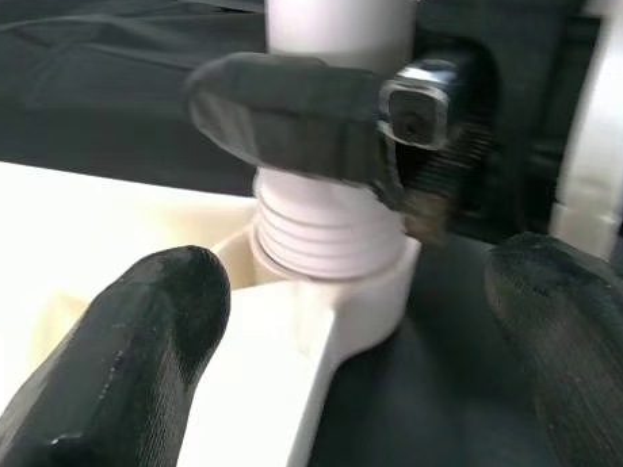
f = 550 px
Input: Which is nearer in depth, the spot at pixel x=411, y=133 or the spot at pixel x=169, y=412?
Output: The spot at pixel x=169, y=412
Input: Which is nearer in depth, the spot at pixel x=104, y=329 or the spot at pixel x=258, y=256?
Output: The spot at pixel x=104, y=329
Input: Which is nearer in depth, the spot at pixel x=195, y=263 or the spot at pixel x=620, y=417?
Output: The spot at pixel x=620, y=417
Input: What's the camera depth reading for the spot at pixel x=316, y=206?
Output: Approx. 17.3 centimetres
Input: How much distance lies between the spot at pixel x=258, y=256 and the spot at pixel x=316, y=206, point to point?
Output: Approx. 3.7 centimetres
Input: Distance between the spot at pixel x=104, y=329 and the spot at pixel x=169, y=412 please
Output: Approx. 1.4 centimetres
